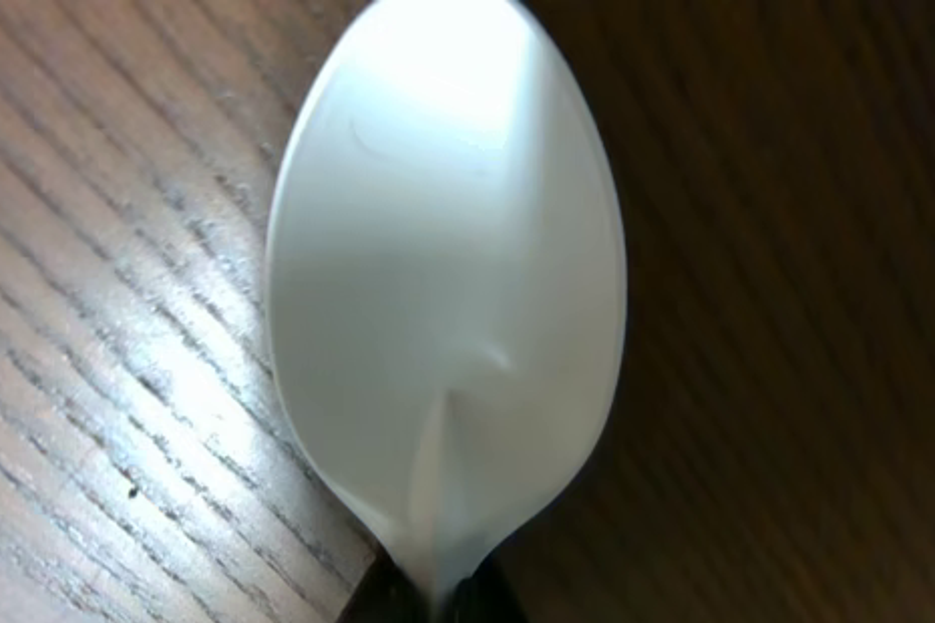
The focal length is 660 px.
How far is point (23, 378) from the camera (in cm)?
8.2
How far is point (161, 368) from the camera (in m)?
0.082
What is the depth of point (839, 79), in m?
0.069
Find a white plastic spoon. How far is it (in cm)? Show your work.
Position in the image: (449, 254)
Opposite edges: (268, 308), (624, 308)
Size in the image = 624 - 268 = 356 px
Actual size ≈ 4.1 cm
Depth = focal length × actual size / size in the image = 660 × 4.1 / 356 = 7.6 cm
